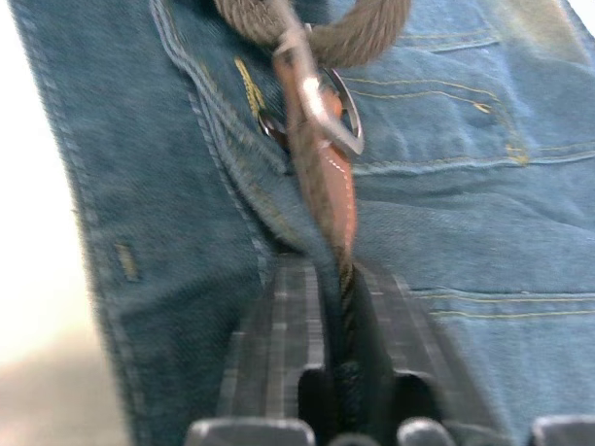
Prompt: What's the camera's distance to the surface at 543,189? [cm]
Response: around 17.9 centimetres

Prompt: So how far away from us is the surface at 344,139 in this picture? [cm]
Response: around 10.2 centimetres

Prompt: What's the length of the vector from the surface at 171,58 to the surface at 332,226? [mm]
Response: around 73 millimetres

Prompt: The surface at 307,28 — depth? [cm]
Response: around 11.3 centimetres

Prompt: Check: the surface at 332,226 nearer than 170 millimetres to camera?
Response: yep

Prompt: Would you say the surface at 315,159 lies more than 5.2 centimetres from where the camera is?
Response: yep

